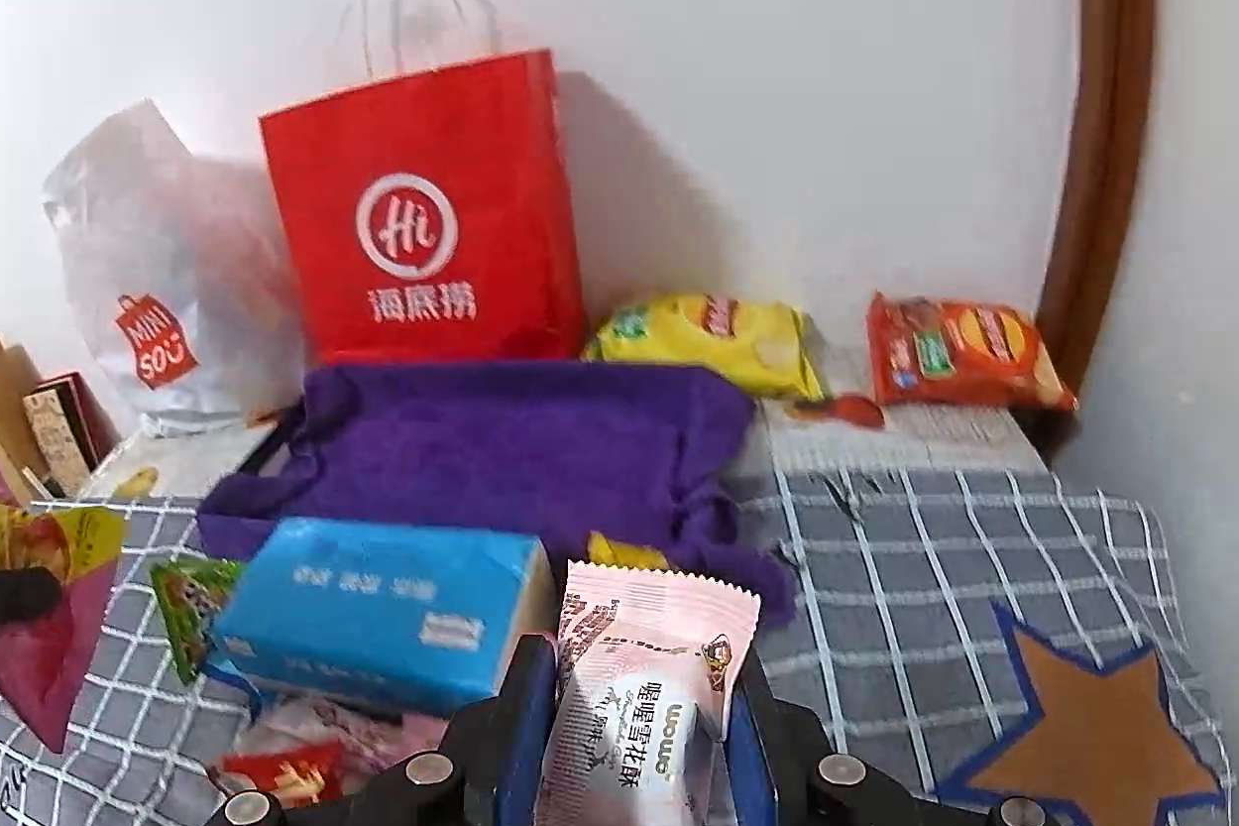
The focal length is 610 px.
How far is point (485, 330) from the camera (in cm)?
45.1
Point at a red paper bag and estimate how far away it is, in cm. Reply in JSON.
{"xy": [422, 192], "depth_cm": 38.1}
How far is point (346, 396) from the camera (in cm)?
47.1
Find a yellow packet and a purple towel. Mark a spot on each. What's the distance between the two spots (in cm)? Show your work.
Yellow packet: pixel (752, 344), depth ≈ 47.0 cm
Purple towel: pixel (560, 452), depth ≈ 42.1 cm
Gap in the image plane ≈ 17.1 cm
Depth gap = 47.0 − 42.1 = 4.9 cm
Distance = √(gap in the image plane² + depth gap²) = √(17.1² + 4.9²) = 17.8 cm
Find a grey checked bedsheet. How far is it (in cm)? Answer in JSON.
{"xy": [923, 657], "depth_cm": 27.8}
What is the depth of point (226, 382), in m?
0.45
